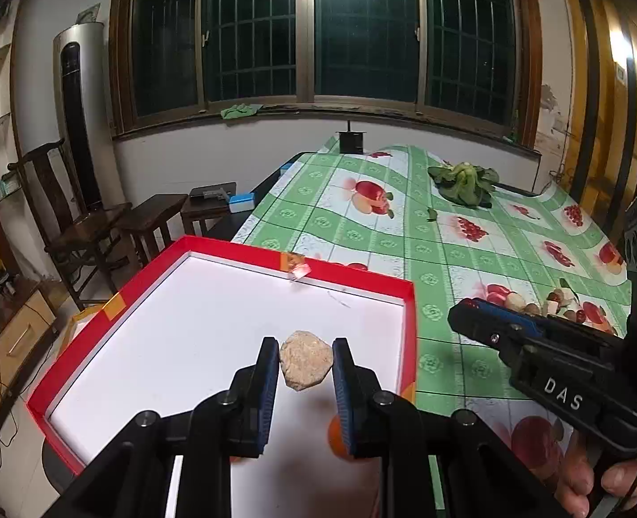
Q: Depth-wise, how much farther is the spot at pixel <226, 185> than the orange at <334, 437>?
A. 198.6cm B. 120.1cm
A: B
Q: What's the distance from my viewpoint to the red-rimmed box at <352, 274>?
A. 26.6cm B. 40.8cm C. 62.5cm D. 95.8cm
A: A
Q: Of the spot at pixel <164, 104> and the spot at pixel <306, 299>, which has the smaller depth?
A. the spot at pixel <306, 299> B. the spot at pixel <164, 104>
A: A
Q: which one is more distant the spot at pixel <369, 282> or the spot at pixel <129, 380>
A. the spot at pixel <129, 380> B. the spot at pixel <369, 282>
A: B
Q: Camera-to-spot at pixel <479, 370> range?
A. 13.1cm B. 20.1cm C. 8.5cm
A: B
